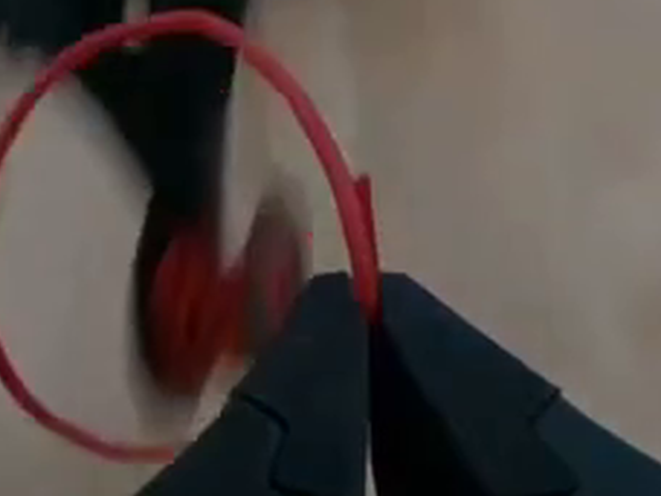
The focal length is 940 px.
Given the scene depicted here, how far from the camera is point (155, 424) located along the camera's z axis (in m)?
0.349

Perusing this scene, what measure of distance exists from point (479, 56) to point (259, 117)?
0.120m

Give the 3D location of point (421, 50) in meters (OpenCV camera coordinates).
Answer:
(0.048, -0.105, 0.497)

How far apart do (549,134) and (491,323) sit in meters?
0.116

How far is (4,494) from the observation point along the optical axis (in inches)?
13.16

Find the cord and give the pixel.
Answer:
(360, 250)

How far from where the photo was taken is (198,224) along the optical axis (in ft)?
0.886

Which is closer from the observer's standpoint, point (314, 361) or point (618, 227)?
point (314, 361)

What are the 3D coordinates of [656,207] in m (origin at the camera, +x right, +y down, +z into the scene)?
(0.135, -0.018, 0.400)

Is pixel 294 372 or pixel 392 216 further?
pixel 392 216

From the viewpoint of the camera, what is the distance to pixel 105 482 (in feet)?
1.093

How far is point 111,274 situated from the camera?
40.5 centimetres

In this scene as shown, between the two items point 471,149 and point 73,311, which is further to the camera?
point 471,149

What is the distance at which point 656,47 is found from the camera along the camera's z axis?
47.9 cm

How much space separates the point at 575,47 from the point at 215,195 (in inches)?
10.85

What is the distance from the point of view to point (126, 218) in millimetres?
428

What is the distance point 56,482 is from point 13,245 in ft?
0.434

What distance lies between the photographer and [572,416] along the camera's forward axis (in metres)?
0.074
